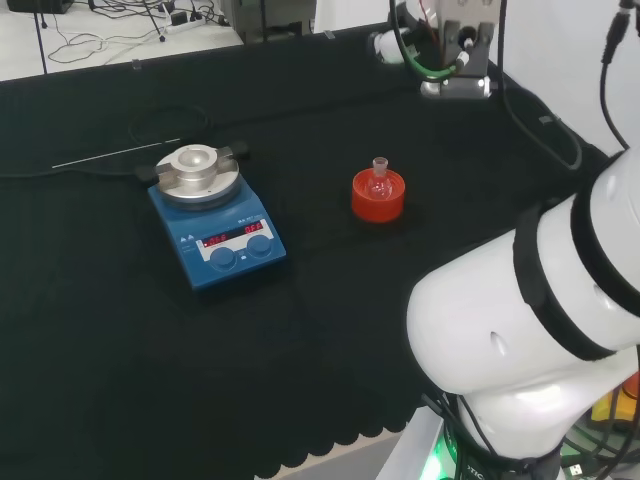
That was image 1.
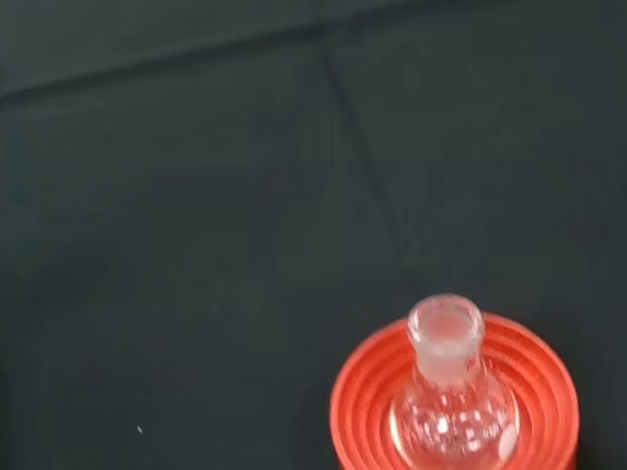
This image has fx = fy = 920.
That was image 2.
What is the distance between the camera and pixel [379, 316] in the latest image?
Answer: around 18 inches
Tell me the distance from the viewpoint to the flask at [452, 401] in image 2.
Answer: around 13 inches
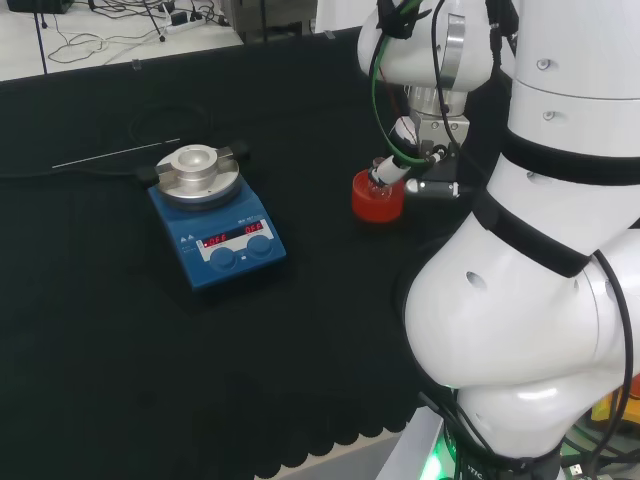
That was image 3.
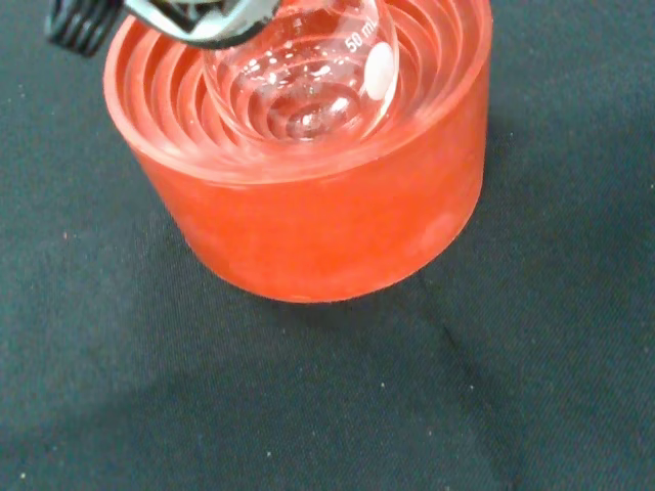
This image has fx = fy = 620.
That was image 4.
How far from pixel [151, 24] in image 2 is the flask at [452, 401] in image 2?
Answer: around 17 inches
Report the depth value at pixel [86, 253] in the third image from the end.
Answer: around 20 inches
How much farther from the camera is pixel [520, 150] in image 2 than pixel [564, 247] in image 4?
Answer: 14 inches
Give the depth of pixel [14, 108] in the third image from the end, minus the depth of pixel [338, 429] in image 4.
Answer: 19 inches
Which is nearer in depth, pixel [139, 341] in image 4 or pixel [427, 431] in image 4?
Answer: pixel [427, 431] in image 4
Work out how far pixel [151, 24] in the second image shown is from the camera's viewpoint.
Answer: around 26 inches
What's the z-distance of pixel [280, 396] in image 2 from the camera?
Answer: around 17 inches
